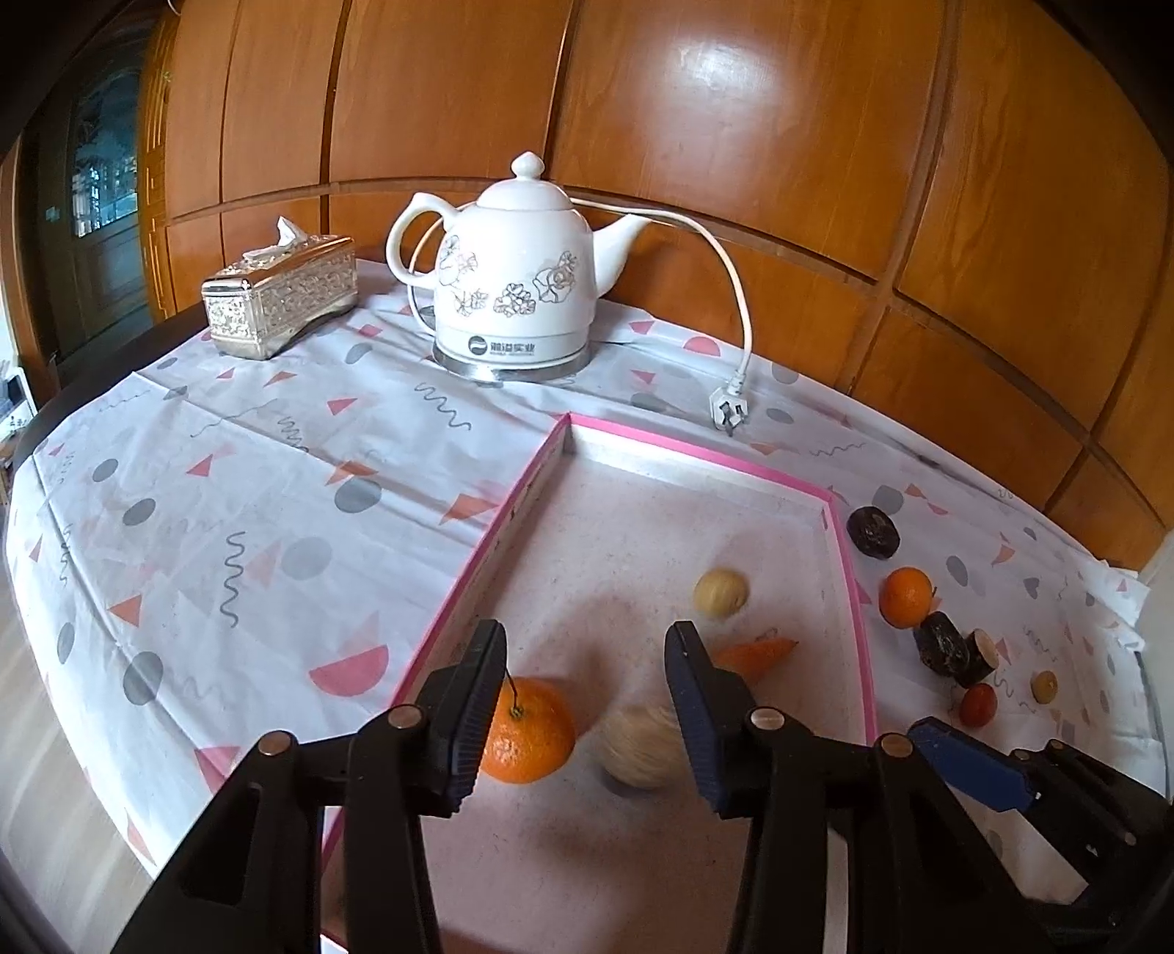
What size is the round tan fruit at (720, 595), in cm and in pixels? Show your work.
Physical size: about 2.8 cm
Edge pixels: (712, 621), (729, 568)
Size in pixels = sqrt((729 - 712)^2 + (621 - 568)^2) = 56 px
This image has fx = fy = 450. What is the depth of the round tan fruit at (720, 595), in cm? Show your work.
Distance = focal length * physical size / size in pixels = 450 * 2.8 / 56 = 22.5 cm
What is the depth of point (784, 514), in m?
0.283
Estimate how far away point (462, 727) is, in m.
0.076
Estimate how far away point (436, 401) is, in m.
0.319
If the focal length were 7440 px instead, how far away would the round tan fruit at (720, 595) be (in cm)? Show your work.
Distance = focal length * physical size / size in pixels = 7440 * 2.8 / 56 = 372.0 cm
